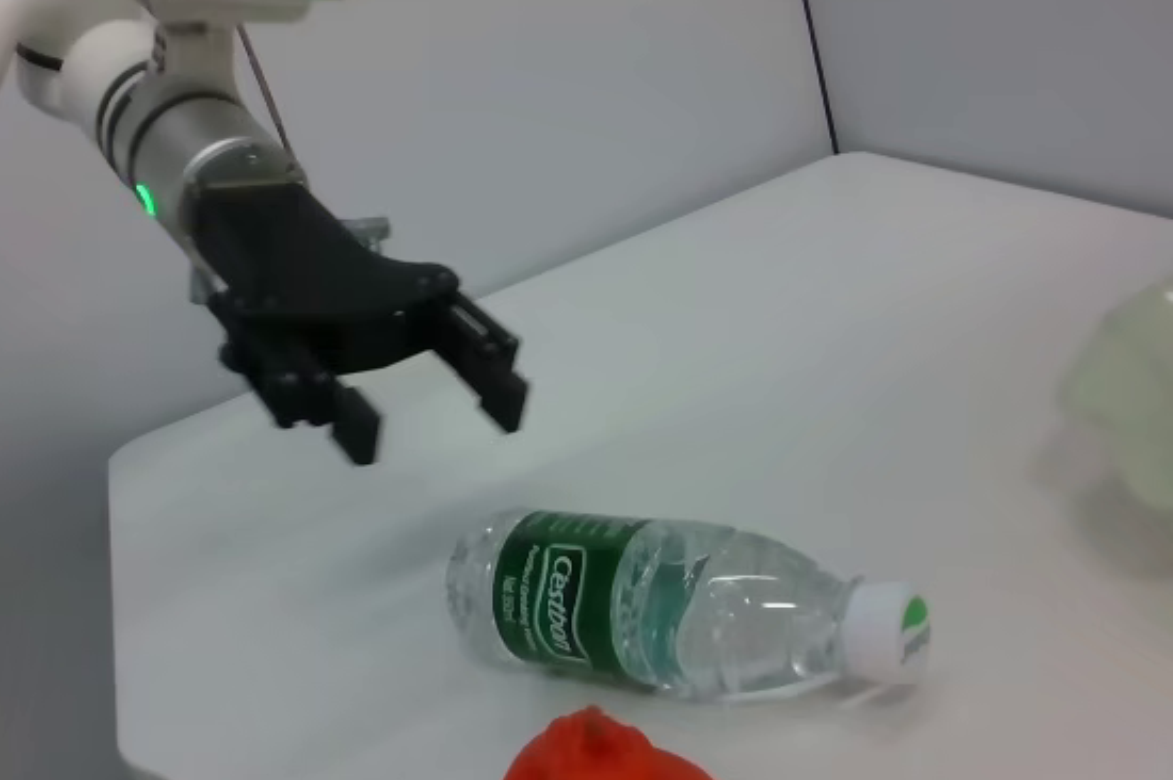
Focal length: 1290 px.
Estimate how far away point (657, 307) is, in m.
0.831
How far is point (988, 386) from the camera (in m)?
0.608
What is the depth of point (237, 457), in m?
0.822
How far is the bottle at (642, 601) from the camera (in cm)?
47.9
